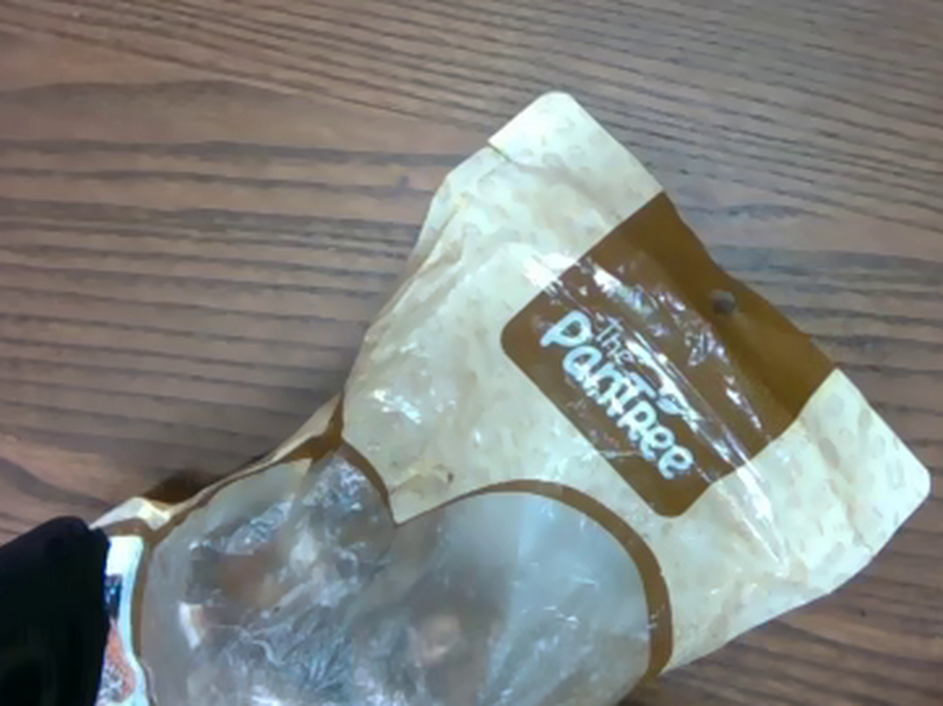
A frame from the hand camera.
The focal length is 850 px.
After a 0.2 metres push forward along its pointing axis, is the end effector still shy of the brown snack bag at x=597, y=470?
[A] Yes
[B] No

B

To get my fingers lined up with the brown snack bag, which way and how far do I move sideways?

right 0.011 metres

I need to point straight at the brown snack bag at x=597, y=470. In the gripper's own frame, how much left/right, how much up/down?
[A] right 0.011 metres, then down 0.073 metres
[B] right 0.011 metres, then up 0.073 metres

A

